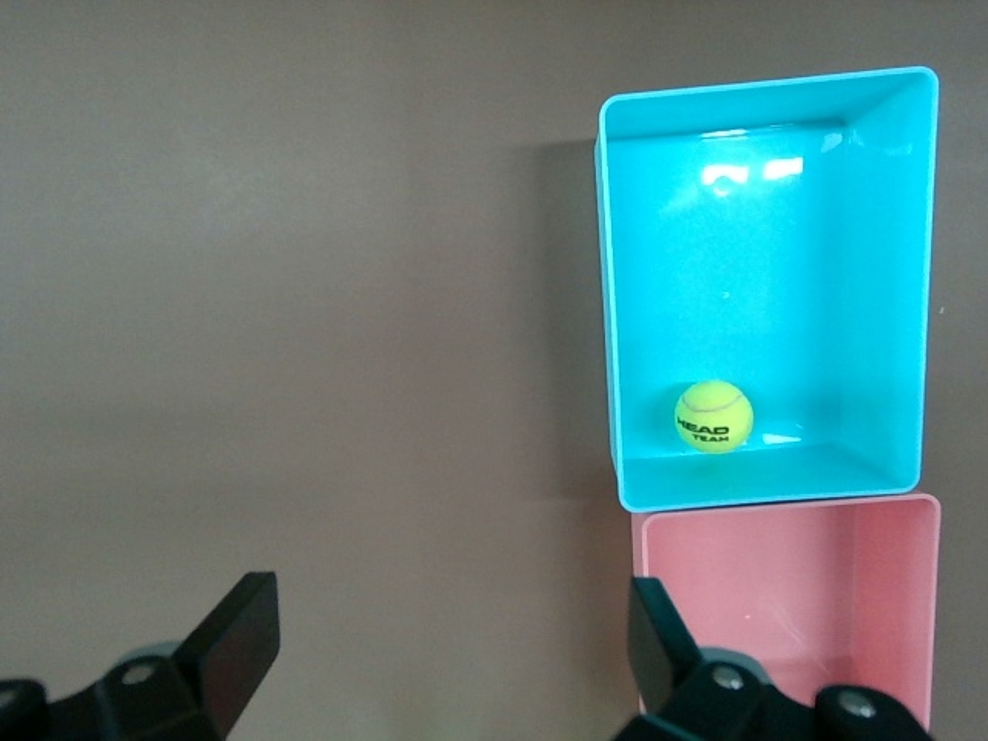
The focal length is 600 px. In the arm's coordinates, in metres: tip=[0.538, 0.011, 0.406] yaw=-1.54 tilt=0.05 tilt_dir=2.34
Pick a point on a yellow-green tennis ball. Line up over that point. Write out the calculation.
Yellow-green tennis ball: pixel (715, 416)
Spot straight below the gripper: (499, 370)
Gap right in the picture ≈ 0.188 m
Gap up in the picture ≈ -0.033 m
Picture right, in the arm's axes = (cos(yaw), sin(yaw)) = (cos(-1.54), sin(-1.54)) = (0.031, -1.000)
Picture up, in the arm's axes = (-sin(yaw), cos(yaw)) = (1.000, 0.031)
Move = gap right × picture right + gap up × picture up = 0.188 × (0.031, -1.000) + (-0.033) × (1.000, 0.031) = (-0.027, -0.189) m
Goal = tip + move = (0.538, 0.011) + (-0.027, -0.189) = (0.511, -0.178) m
Distance to move = √((-0.027)² + (-0.189)²) = 0.191 m
Already lined up (within 0.02 m)? 0.191 ≥ 0.02, so no
